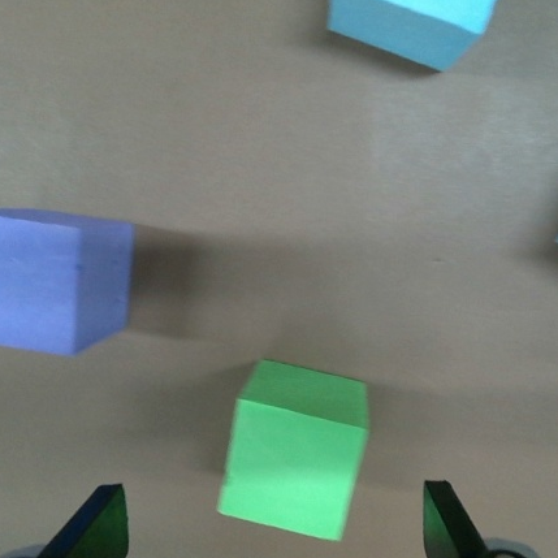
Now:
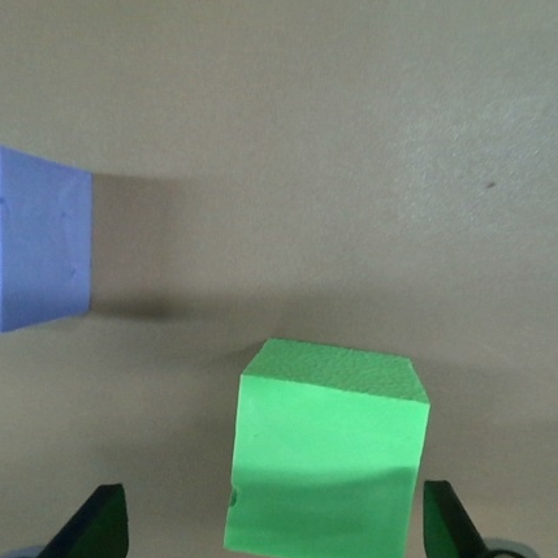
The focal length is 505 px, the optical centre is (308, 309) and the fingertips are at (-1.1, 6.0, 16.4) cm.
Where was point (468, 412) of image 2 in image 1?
[404, 424]
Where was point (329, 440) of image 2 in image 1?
[297, 447]
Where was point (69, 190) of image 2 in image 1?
[118, 242]
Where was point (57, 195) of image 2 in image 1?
[111, 249]
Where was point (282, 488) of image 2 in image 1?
[263, 476]
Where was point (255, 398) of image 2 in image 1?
[247, 416]
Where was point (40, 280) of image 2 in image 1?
[97, 312]
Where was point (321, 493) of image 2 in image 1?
[289, 481]
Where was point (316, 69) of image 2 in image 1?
[312, 160]
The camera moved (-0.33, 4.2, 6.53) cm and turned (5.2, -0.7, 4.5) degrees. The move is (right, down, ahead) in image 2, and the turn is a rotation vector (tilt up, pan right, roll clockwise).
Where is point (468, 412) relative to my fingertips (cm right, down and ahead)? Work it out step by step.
In image 1: (404, 424)
Lens distortion: small
With the camera's turn undone = (404, 424) rotated by (-5.2, 0.7, -4.5) degrees = (424, 465)
Parallax in y = 465 - 412 = 53 px
Pixels from centre = 465 - 309 = 156 px
Depth = (focal length · move down - pixels from centre · move ahead) / parallax = (505 · 4.2 - 156 · 6.53) / 53 = (2121 - 1018.68) / 53 = 1102.32 / 53 = 20.8 cm
Right of the camera = (x - centre x) · depth / focal length = (468 - 308) · 20.8 / 505 = 6.6 cm
Down from the camera = (y - centre y) · depth / focal length = (412 - 309) · 20.8 / 505 = 4.2 cm
Offset = (right, down, depth) - fingertips = (6.6, 4.2, 20.8) - (-1.1, 6.0, 16.4) = (7.7, -1.8, 4.4) cm
Between the fingers? no
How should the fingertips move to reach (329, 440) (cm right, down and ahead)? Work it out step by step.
In image 1: (297, 447)
Lens distortion: small
With the camera's turn undone = (297, 447) rotated by (-5.2, 0.7, -4.5) degrees = (316, 498)
Parallax in y = 498 - 440 = 58 px
Pixels from centre = 498 - 309 = 189 px
Depth = (focal length · move down - pixels from centre · move ahead) / parallax = (505 · 4.2 - 189 · 6.53) / 58 = (2121 - 1234.17) / 58 = 886.83 / 58 = 15.3 cm
Right of the camera = (x - centre x) · depth / focal length = (329 - 308) · 15.3 / 505 = 0.6 cm
Down from the camera = (y - centre y) · depth / focal length = (440 - 309) · 15.3 / 505 = 4.0 cm
Offset = (right, down, depth) - fingertips = (0.6, 4.0, 15.3) - (-1.1, 6.0, 16.4) = (1.7, -2.0, -1.1) cm
Between the fingers? no
